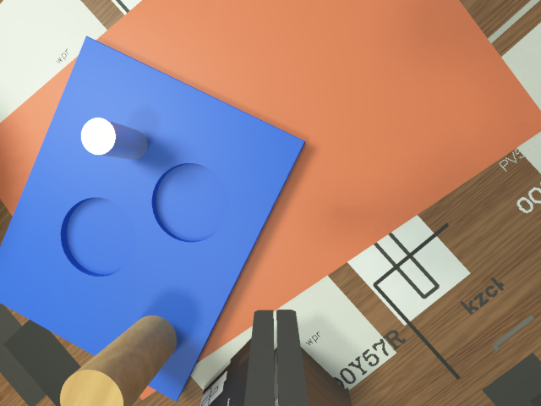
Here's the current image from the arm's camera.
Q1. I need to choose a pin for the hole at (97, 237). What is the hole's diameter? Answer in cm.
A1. Approximately 5.0 cm

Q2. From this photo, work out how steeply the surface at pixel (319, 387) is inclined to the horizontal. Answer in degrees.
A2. Approximately 90 deg

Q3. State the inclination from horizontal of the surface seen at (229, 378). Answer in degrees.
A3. Approximately 79 deg

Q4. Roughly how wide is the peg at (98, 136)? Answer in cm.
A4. Approximately 1.8 cm

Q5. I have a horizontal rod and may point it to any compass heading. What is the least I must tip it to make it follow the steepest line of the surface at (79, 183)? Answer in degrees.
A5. Approximately 0 deg

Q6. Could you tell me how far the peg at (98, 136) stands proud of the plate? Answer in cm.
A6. Approximately 3.3 cm

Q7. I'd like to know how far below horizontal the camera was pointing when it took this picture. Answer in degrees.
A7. Approximately 83 deg

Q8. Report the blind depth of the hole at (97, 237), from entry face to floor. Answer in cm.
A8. Approximately 0.5 cm

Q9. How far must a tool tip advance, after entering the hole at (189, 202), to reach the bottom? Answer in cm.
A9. Approximately 0.5 cm

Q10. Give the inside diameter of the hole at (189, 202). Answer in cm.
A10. Approximately 4.8 cm

